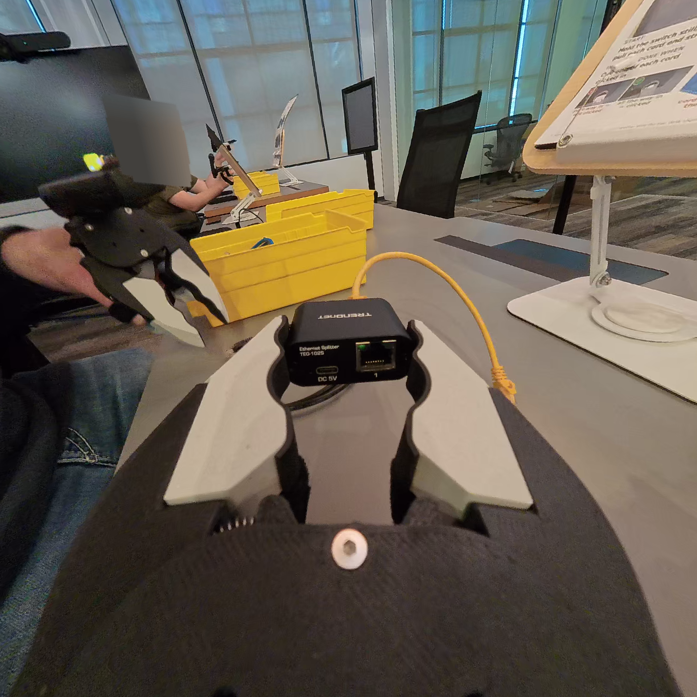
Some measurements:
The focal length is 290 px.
further back: the point at (43, 468) or the point at (506, 62):
The point at (506, 62).
the point at (8, 354) depth:
0.448 m.
farther from viewpoint the point at (271, 255) vs the point at (457, 24):
The point at (457, 24).
lens-to-point at (97, 196) distance:
0.224 m.
depth of the point at (562, 266):
0.465 m.
